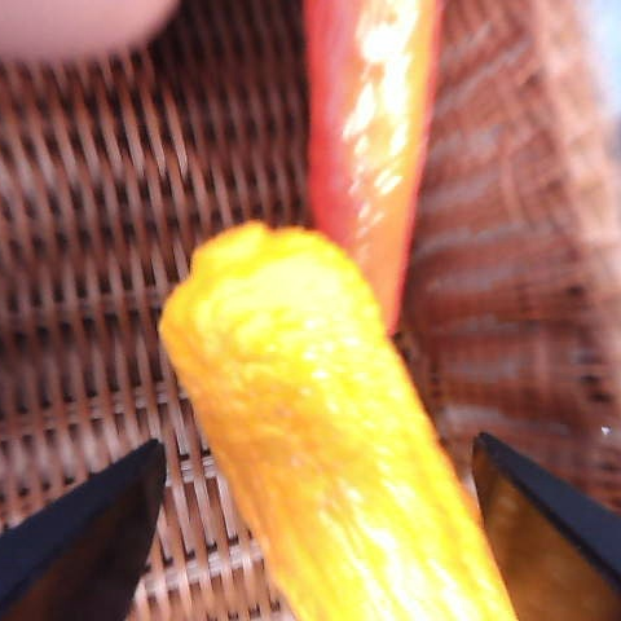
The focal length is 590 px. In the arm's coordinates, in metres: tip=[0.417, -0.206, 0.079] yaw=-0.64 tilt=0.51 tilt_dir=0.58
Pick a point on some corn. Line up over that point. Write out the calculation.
Corn: pixel (324, 453)
Where the gripper would land: (326, 452)
Error right in the image ~ -0.003 m
Error up in the image ~ 0.000 m
Image right, in the arm's axes = (cos(yaw), sin(yaw)) = (cos(-0.64), sin(-0.64)) = (0.802, -0.597)
Image up, in the arm's axes = (-sin(yaw), cos(yaw)) = (0.597, 0.802)
Move = error right * image right + error up * image up = -0.003 * (0.802, -0.597) + 0.000 * (0.597, 0.802) = (-0.002, 0.002) m
New position = tip + move = (0.417, -0.206) + (-0.002, 0.002) = (0.415, -0.204) m
Length of the move = sqrt((-0.002)**2 + 0.002**2) = 0.003 m
Lined up before the move (within 0.02 m)? 0.003 < 0.02, so yes
